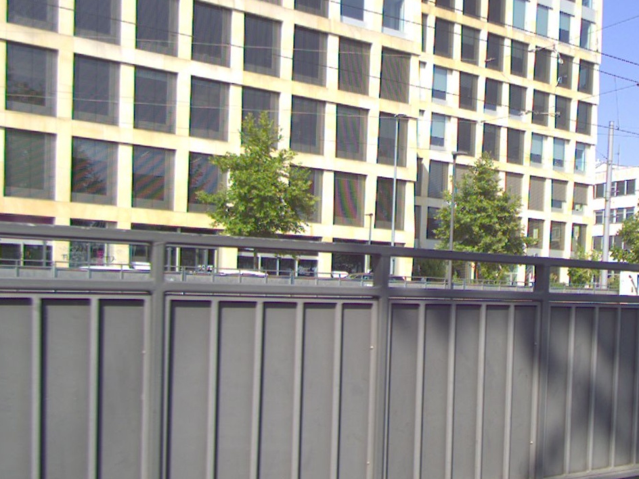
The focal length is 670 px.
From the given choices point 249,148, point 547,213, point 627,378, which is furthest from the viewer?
point 547,213

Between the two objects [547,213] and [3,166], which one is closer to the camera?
[3,166]

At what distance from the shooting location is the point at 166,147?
3546 centimetres

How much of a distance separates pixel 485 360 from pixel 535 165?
2392 inches

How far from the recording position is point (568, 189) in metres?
61.7

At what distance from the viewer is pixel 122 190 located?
34.2m

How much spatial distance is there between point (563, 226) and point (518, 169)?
24.1 ft

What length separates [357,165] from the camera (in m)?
39.6

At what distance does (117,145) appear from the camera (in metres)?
34.3

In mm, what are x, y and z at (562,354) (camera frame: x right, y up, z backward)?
(952, -427, -2490)

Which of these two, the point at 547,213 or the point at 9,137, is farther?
the point at 547,213

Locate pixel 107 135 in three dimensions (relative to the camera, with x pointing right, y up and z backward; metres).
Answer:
(-10.08, 4.73, -34.34)

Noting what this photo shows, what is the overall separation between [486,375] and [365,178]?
37833mm

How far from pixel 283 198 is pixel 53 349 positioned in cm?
1914

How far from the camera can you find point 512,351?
2.38 metres

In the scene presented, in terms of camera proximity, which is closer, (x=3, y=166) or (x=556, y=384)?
(x=556, y=384)

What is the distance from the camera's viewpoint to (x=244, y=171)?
92.4 feet

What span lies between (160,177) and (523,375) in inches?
1344

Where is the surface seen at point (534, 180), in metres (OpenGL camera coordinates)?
(19.76, 5.24, -59.91)

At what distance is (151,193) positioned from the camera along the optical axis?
115 feet

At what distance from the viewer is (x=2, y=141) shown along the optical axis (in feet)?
107

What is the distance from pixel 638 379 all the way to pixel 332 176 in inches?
1455

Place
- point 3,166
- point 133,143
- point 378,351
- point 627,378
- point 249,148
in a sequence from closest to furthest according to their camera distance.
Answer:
point 378,351
point 627,378
point 249,148
point 3,166
point 133,143
